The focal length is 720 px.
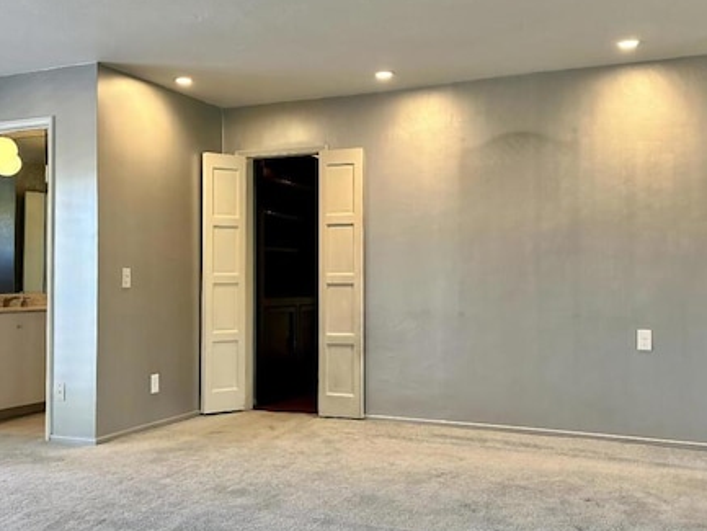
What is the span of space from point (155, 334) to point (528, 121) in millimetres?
2929

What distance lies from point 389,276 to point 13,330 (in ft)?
9.41

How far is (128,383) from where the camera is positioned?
15.3 feet

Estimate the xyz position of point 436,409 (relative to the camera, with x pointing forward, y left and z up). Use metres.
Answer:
(5.04, -0.58, -1.01)

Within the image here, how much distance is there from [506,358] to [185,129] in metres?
2.84

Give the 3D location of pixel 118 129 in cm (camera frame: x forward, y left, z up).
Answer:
(461, 153, 88)

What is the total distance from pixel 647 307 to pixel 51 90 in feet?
13.2

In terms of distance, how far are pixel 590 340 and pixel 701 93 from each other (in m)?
1.64

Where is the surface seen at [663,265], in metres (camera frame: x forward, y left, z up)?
(4.51, -1.91, 0.00)

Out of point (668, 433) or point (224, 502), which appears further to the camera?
point (668, 433)

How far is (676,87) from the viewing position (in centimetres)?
453

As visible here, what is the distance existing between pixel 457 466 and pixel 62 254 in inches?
109

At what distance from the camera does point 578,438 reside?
15.1ft

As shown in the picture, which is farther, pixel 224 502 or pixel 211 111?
pixel 211 111

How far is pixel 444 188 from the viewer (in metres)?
5.07

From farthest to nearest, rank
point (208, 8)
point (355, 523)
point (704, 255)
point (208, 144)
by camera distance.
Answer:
point (208, 144)
point (704, 255)
point (208, 8)
point (355, 523)

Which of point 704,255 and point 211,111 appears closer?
point 704,255

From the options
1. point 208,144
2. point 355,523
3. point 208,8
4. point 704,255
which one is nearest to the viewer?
point 355,523

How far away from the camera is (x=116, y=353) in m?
4.54

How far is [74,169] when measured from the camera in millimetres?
4488

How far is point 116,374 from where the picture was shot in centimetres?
454

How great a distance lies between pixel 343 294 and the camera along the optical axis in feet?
17.4

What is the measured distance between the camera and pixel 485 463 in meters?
3.97
